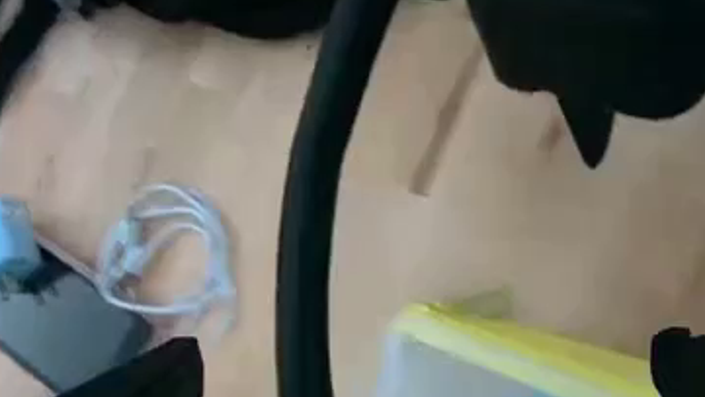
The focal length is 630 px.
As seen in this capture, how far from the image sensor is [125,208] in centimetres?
41.3

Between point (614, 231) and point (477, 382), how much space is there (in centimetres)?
10.1

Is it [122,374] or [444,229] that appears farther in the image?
[444,229]

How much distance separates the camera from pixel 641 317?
29.3cm

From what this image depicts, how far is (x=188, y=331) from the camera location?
0.377 m

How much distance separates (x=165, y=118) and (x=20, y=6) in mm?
156

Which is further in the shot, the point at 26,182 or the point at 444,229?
the point at 26,182

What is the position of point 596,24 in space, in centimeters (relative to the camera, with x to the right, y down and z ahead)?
(4.6, -3.3, 12.0)

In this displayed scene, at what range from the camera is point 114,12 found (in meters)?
0.452

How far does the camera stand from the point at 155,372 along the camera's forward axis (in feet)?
0.287

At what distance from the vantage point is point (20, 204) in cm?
41.9

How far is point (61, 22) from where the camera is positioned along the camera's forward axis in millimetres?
468

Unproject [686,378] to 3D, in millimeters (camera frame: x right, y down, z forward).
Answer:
(53, 29, 96)

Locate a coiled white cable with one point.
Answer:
(170, 257)

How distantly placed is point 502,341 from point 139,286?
0.227m

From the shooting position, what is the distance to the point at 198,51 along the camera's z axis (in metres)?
0.420

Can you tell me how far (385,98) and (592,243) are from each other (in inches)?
5.50

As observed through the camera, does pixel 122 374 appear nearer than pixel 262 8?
Yes
